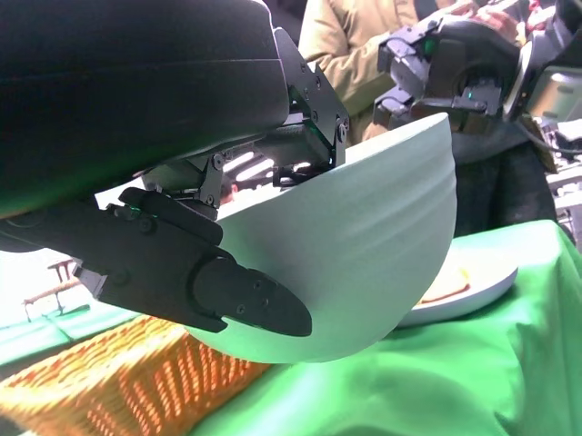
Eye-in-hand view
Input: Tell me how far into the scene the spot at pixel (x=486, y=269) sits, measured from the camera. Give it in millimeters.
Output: It's roughly 420 millimeters from the lens.
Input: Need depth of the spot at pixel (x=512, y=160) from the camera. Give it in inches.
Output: Estimated at 33 inches.
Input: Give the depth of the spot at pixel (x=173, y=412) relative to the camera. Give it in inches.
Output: About 11 inches from the camera.
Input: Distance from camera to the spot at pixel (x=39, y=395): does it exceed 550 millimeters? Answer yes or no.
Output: No.
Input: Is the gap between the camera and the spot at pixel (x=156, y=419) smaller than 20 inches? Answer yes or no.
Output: Yes.
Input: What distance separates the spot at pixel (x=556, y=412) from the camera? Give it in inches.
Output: 9 inches or so.
